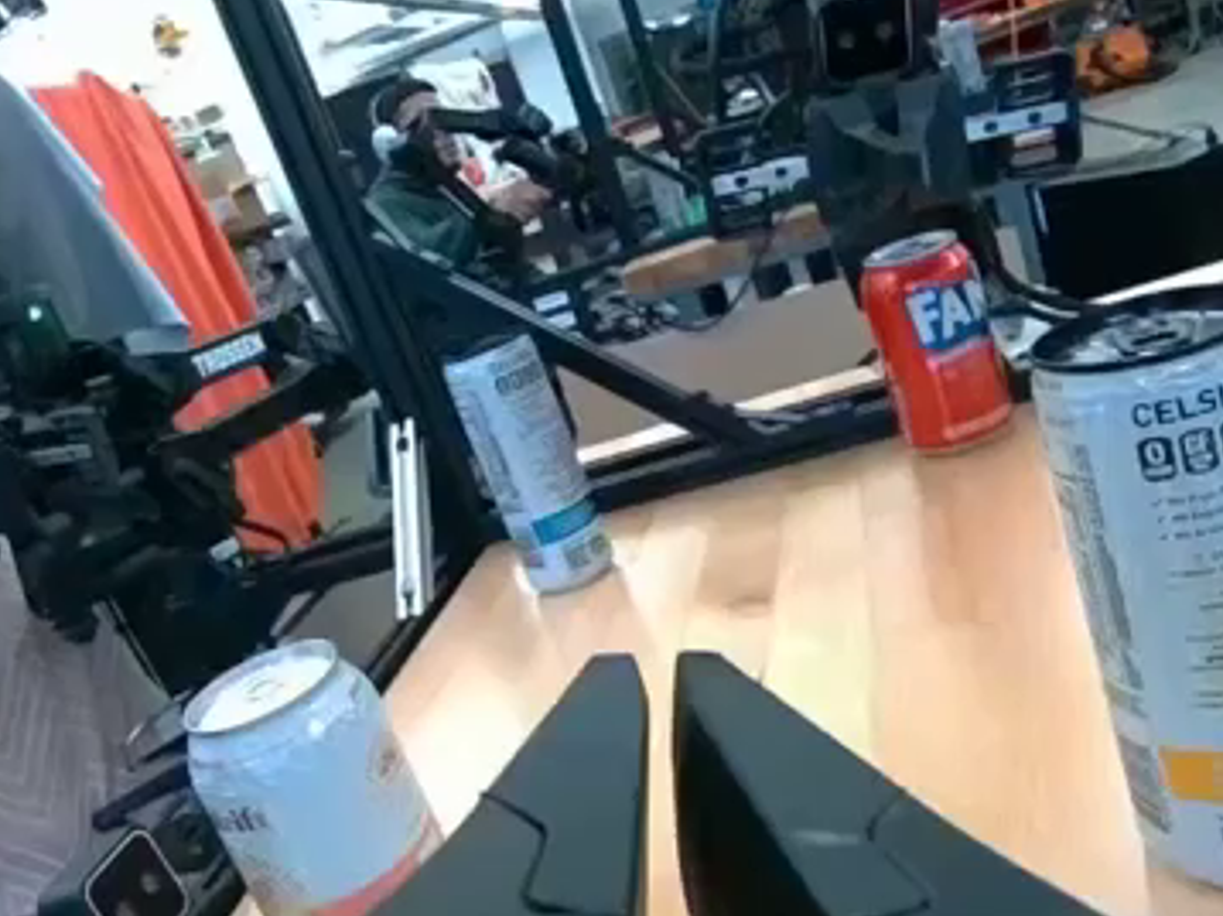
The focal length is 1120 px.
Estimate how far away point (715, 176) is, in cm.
56.7
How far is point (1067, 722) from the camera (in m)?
0.37
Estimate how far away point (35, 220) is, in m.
1.43
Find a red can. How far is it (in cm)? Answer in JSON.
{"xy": [924, 305], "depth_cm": 60.7}
